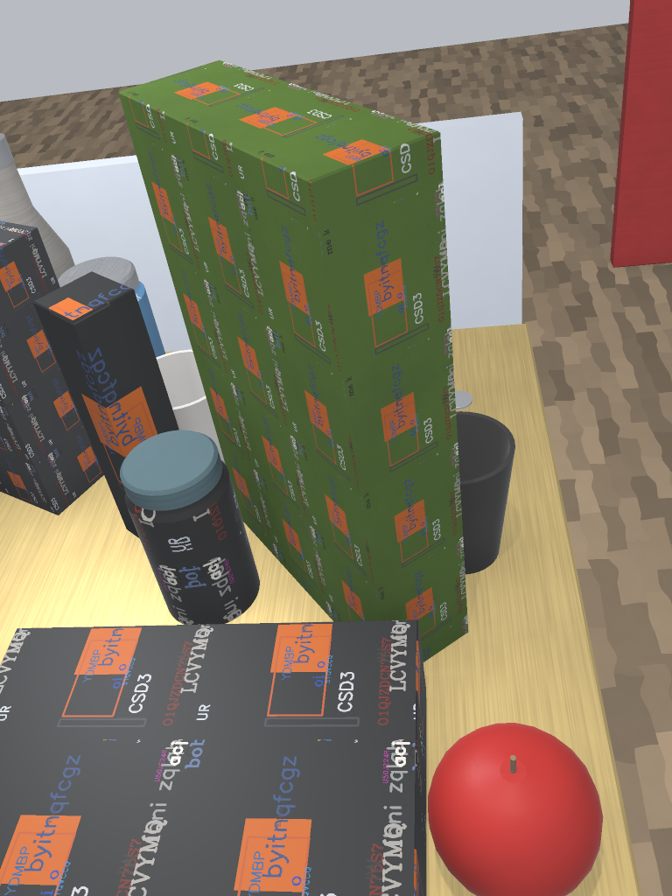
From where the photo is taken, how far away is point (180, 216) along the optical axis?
0.414 meters

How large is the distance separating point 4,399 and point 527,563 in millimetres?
358

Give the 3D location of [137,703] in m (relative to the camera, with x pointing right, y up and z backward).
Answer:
(-0.097, -0.125, -0.409)

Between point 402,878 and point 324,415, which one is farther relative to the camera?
point 324,415

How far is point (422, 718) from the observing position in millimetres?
417

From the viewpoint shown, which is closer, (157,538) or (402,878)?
(402,878)

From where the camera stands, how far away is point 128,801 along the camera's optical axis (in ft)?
1.214

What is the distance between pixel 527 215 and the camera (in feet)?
9.031

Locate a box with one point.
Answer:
[108, 370]

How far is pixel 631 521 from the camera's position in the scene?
1.653 meters

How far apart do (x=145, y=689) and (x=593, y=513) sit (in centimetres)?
140.8

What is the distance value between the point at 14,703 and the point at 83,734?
4.6 cm

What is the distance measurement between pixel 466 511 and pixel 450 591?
0.050 metres

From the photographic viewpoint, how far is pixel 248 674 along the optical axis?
0.414 metres

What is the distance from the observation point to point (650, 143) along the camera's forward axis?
218.5 cm

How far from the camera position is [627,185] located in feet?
7.414

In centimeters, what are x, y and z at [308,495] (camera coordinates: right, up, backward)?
(-1.5, -2.5, -44.3)

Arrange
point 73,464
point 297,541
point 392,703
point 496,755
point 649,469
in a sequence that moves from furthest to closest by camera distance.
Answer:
point 649,469, point 73,464, point 297,541, point 392,703, point 496,755
